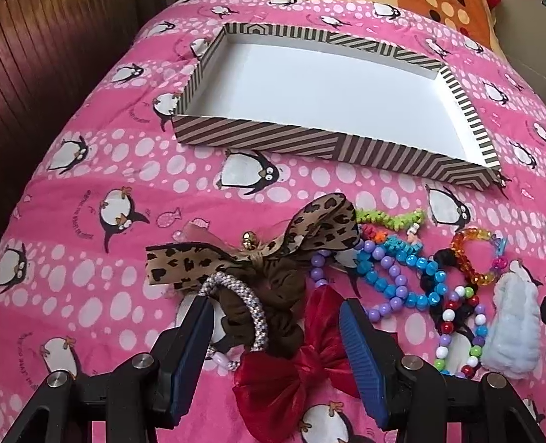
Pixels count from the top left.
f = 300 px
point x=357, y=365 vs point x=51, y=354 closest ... Point x=357, y=365
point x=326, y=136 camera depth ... 24.3 cm
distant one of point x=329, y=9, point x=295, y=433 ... Point x=329, y=9
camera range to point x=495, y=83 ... 39.3 cm
